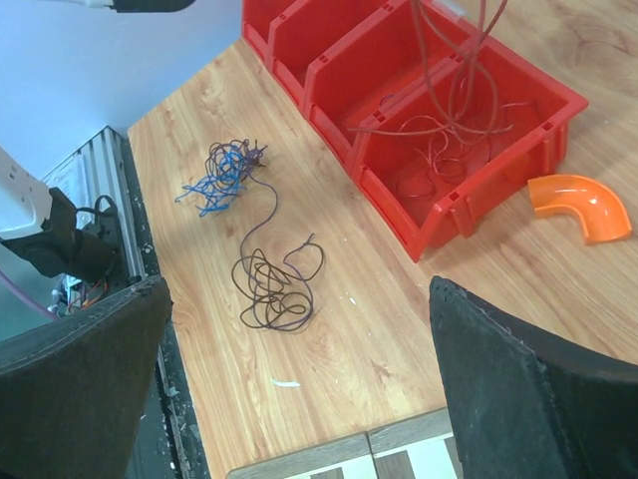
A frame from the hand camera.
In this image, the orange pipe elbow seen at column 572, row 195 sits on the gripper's right.
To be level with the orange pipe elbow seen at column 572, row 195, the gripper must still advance 7.1 inches.
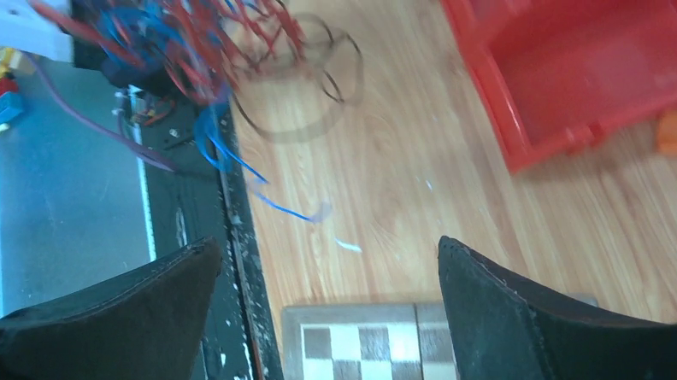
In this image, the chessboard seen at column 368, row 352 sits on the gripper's right.
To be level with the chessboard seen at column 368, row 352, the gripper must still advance 1.3 inches.
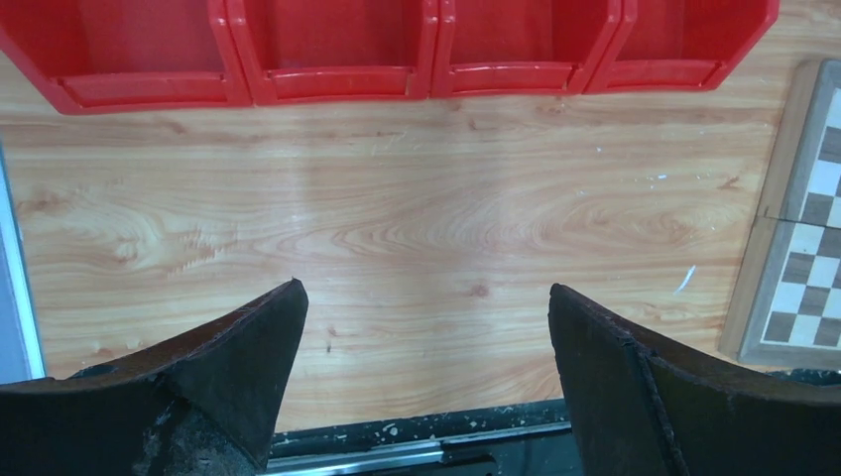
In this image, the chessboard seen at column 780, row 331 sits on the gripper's right.
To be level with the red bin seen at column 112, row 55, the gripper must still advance 8.1 inches.
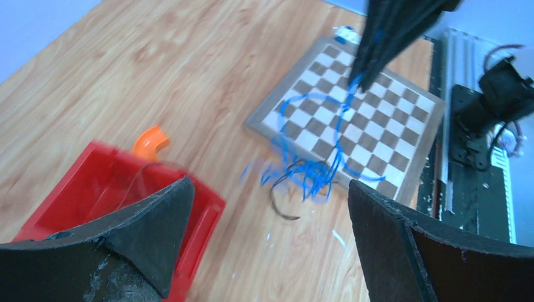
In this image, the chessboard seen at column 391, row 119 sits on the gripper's right.
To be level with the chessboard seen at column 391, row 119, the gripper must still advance 10.9 inches.
